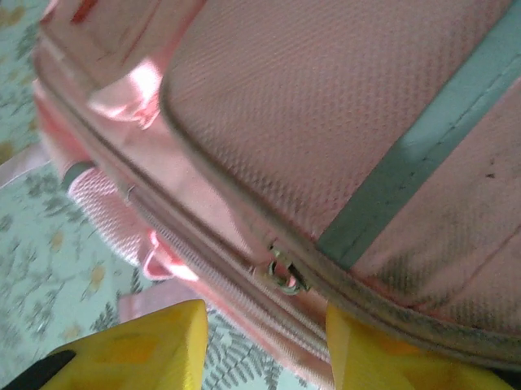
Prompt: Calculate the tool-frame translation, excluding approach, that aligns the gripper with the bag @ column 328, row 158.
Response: 15 mm to the right / 46 mm up

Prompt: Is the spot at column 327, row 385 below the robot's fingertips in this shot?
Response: Yes

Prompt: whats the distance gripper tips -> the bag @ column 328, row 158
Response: Approximately 49 mm

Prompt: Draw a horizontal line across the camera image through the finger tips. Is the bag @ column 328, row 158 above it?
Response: Yes

